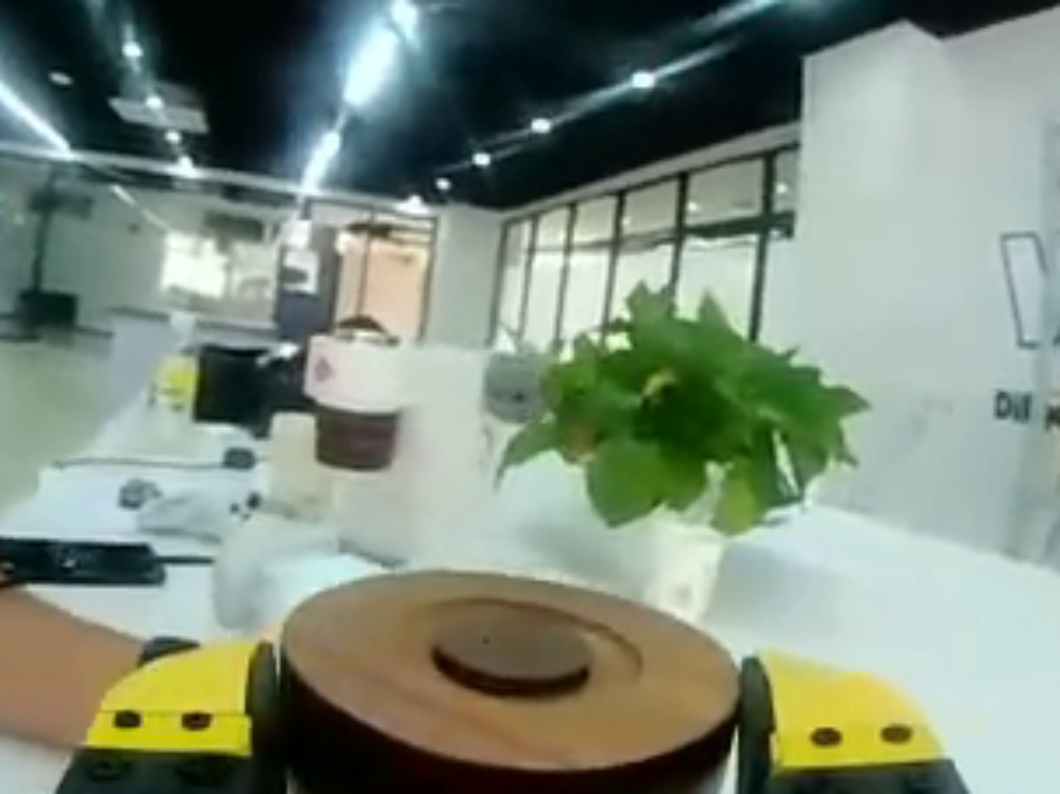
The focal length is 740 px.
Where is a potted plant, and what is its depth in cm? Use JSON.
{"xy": [697, 428], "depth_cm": 69.8}
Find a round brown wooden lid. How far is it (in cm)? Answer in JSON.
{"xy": [502, 736], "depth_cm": 8.3}
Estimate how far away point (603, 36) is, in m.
3.994
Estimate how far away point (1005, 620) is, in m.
0.598
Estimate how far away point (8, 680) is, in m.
0.251
